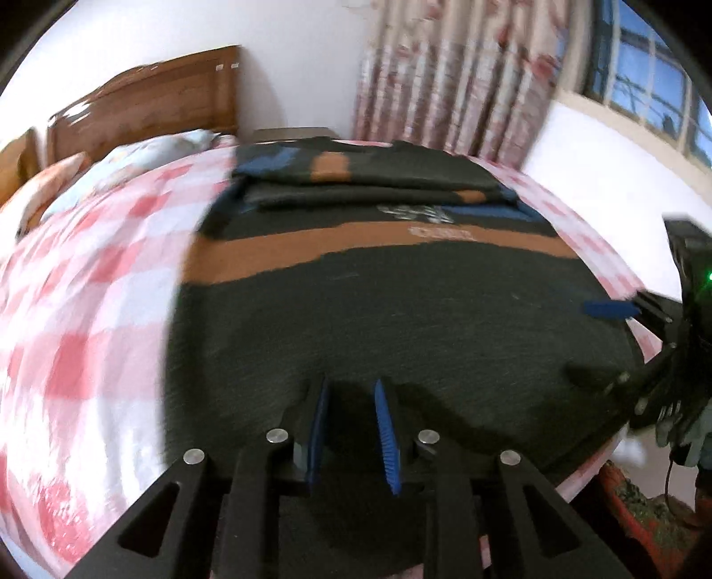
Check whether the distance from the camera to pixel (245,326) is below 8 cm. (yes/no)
No.

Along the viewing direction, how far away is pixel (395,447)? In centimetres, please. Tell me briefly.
Looking through the camera, pixel (395,447) is about 7.4 cm away.

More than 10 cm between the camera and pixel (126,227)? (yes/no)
Yes.

